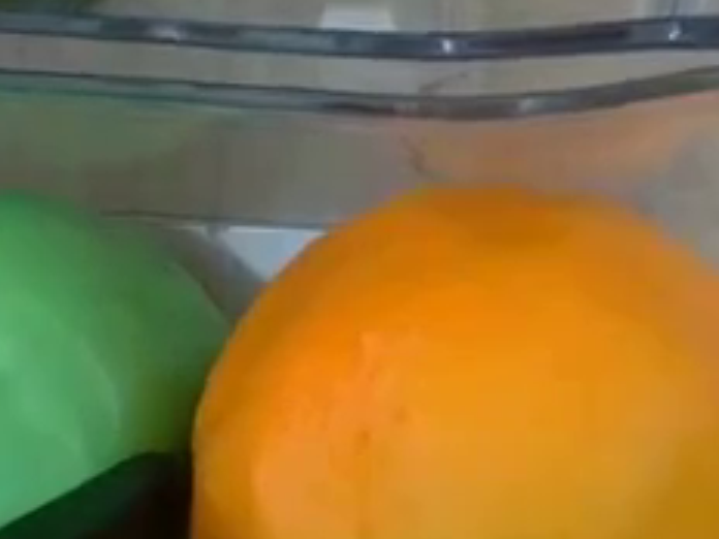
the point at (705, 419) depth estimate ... 88 mm
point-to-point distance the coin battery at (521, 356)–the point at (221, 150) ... No coin battery in view
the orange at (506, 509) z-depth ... 84 mm
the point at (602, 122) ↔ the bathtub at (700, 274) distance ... Not in the image
